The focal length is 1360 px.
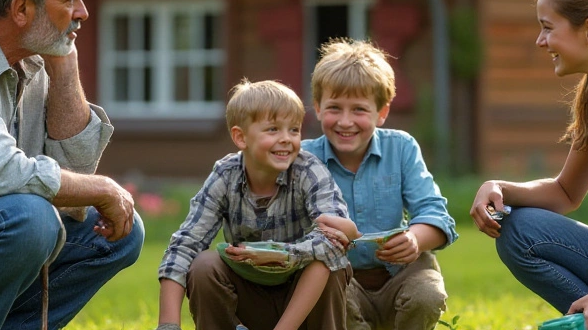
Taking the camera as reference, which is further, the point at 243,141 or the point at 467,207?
the point at 467,207

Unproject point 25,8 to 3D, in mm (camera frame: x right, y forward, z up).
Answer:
(-818, 4159, 477)

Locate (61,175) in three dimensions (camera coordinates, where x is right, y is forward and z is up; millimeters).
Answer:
(-683, 4008, -31)

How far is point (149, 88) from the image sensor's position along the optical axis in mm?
15802

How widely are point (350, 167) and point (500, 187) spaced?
1.82ft

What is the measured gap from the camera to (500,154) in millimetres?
13930

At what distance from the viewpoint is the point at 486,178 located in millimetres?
13234

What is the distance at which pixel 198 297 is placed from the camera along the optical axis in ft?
14.4

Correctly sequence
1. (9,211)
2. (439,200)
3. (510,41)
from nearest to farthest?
(9,211) < (439,200) < (510,41)

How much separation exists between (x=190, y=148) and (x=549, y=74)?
4.00m

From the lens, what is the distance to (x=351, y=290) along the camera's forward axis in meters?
4.74

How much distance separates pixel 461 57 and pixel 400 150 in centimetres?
881

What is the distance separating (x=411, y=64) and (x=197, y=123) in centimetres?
253

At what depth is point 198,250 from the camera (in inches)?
176

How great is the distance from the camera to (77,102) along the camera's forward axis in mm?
4532

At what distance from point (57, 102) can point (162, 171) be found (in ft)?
35.5

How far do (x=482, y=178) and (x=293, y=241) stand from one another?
29.9ft

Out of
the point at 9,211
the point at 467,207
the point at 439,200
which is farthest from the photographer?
the point at 467,207

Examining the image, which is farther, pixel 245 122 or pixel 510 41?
pixel 510 41

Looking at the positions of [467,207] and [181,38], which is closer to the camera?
[467,207]

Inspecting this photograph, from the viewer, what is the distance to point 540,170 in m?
13.9

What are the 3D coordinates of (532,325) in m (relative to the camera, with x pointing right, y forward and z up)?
(0.97, 5.52, -0.65)

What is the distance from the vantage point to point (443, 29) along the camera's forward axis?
13.6 metres
